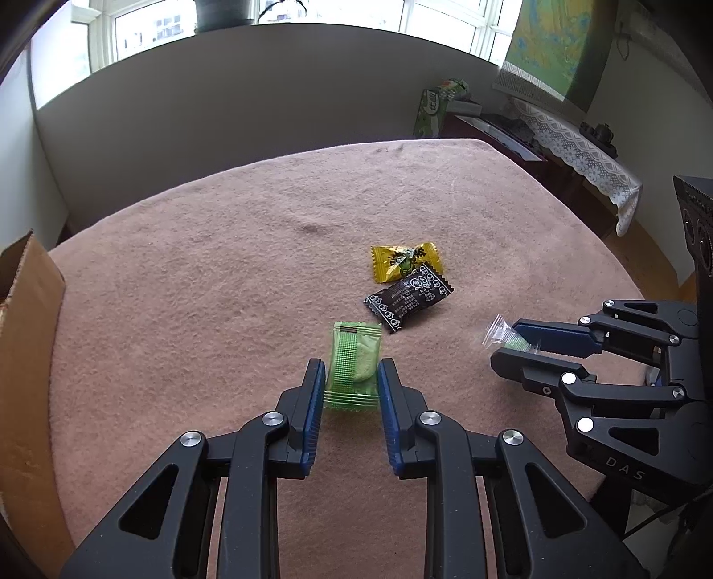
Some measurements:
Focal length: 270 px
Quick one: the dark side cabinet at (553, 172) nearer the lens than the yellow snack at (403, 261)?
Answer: No
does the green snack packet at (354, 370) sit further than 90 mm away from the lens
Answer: Yes
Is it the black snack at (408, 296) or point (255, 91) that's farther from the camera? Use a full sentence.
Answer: Looking at the black snack at (408, 296) and point (255, 91), the one further back is point (255, 91).
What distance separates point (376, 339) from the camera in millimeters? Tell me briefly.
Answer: Point (376, 339) lies at roughly 131 mm from the camera.
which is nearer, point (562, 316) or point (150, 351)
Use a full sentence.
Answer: Comparing point (562, 316) and point (150, 351), the smaller distance from the camera belongs to point (150, 351).
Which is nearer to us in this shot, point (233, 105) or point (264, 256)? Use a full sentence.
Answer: In the comparison between point (233, 105) and point (264, 256), the closer to the camera is point (264, 256).
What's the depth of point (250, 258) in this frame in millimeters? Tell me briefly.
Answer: The distance from the camera to point (250, 258) is 179 mm.
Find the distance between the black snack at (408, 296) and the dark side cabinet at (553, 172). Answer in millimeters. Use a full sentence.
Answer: The distance from the black snack at (408, 296) to the dark side cabinet at (553, 172) is 1348 mm.
